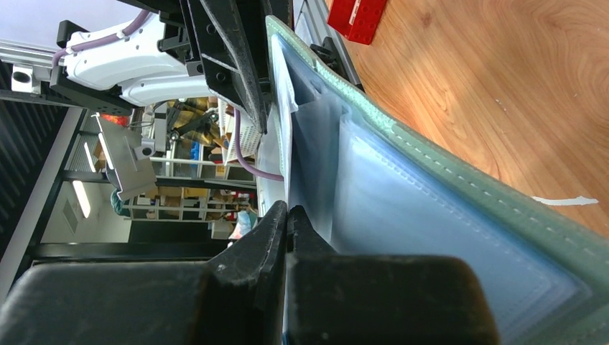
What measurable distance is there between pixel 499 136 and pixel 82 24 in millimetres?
798

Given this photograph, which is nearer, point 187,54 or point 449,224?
point 449,224

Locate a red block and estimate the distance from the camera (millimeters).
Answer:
[357,18], 376 millimeters

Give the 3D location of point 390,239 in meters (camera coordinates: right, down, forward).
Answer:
(0.029, 0.023, 0.101)

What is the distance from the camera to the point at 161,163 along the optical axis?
4.295m

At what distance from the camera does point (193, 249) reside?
437.4 centimetres

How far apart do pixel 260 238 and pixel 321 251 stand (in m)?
0.021

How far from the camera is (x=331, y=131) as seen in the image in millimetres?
114

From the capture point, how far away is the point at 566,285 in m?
0.070

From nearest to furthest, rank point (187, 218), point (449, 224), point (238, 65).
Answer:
point (449, 224) < point (238, 65) < point (187, 218)

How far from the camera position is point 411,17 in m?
0.327

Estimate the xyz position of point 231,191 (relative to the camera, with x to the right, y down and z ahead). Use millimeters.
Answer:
(-968, 289, 4281)

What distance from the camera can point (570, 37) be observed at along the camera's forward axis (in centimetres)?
18.3

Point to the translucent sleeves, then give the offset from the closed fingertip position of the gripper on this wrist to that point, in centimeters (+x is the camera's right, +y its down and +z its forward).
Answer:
(402,215), offset (3.8, -0.4, -5.3)

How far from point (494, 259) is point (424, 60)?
0.882 feet

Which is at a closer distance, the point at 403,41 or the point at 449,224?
the point at 449,224

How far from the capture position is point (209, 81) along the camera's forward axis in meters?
0.207

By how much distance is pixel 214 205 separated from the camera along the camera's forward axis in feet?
17.226

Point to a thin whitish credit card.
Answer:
(284, 144)

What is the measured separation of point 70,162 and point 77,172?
0.622ft
